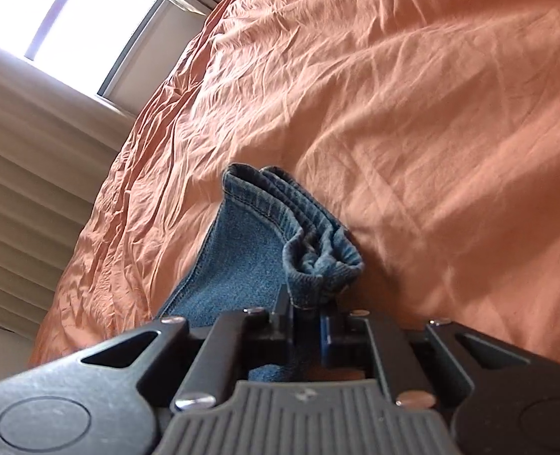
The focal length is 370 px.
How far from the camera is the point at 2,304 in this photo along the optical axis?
166.3 cm

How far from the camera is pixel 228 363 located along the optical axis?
2.79 inches

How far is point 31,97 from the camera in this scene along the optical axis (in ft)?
4.250

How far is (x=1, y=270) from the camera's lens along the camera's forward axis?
1.591 metres

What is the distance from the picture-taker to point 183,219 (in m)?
0.384

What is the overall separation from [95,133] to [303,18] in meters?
1.443

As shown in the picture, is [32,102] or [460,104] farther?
[32,102]

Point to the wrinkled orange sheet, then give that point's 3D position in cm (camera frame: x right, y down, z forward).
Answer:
[487,93], at (9.2, -5.9, 13.9)

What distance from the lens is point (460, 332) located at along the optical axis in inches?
3.11

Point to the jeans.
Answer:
[297,238]

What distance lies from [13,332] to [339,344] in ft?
7.938

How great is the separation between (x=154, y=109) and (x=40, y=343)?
3.087 ft

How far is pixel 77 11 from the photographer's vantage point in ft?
4.553

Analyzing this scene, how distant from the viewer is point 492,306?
11.7cm

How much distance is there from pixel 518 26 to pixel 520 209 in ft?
0.310

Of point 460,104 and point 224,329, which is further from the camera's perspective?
point 460,104

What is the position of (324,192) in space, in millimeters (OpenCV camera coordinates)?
(26, -20, 215)

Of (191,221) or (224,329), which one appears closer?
(224,329)

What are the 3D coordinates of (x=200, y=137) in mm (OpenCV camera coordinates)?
(-101, -111, 451)
